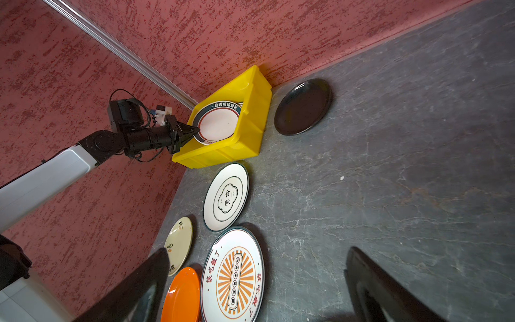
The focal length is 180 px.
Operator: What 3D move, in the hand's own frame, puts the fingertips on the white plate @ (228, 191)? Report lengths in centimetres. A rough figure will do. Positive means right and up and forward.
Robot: (-7, -22, 35)
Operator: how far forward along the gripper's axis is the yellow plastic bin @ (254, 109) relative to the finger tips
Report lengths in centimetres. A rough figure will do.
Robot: 43
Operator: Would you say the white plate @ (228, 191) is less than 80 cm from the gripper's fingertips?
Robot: Yes.
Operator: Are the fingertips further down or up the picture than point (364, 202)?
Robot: Down.
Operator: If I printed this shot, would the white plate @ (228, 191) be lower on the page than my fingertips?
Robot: No.
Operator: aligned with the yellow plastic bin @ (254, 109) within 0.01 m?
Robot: No.
